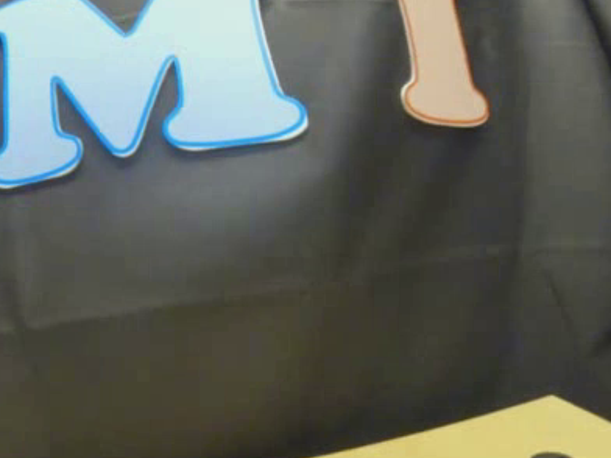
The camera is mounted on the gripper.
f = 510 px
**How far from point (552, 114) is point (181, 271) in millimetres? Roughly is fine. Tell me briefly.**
I get 613 millimeters.

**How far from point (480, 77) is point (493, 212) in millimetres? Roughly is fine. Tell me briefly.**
I get 222 millimeters.

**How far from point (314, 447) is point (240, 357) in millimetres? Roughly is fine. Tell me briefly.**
I get 165 millimeters.

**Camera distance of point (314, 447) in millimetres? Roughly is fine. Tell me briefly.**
566 millimeters from the camera.

